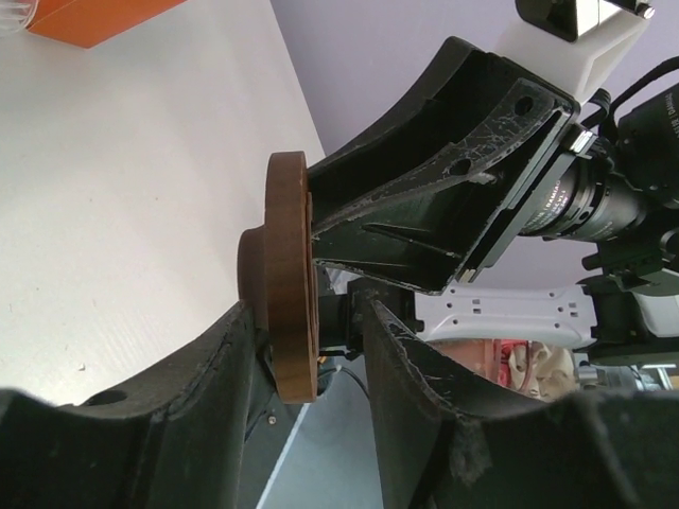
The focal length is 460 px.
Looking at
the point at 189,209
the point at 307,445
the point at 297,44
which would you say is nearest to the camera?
the point at 189,209

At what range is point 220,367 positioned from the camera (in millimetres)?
88

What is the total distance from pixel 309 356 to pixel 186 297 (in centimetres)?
28.9

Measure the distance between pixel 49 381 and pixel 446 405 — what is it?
0.983 feet

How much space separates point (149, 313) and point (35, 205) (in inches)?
4.64

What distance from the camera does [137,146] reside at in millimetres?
375

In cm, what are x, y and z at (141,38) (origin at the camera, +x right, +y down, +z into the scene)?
(-17.8, -19.4, 39.7)

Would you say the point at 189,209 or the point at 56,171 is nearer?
the point at 56,171

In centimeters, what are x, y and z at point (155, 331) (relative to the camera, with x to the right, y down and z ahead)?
(-15.1, 6.3, 36.4)

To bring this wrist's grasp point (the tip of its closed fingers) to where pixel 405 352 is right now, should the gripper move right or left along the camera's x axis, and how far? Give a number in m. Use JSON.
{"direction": "right", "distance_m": 0.024}

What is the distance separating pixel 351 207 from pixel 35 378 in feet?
0.758

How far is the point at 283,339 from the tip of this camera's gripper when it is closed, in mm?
14

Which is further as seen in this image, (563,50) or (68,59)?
(68,59)

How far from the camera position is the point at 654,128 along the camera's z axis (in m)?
0.223

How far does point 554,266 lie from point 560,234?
560 mm

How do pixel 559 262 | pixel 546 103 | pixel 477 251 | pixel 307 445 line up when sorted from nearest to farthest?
pixel 546 103 < pixel 477 251 < pixel 307 445 < pixel 559 262

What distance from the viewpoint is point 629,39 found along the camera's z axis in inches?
7.34

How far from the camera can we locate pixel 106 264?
1.086ft

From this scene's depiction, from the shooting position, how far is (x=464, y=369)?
90 mm

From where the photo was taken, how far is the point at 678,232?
0.265 m

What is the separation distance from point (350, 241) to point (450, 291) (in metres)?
0.327

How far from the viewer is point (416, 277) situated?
0.726 ft

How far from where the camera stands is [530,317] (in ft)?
1.623

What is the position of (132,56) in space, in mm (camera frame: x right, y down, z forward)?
(-180, -172, 383)

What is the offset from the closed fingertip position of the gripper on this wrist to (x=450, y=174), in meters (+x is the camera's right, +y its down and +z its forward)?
(0.055, -0.051, 0.039)

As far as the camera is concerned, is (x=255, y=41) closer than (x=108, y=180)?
No

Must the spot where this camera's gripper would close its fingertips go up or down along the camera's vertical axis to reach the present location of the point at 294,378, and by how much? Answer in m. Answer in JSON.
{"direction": "down", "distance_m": 0.022}
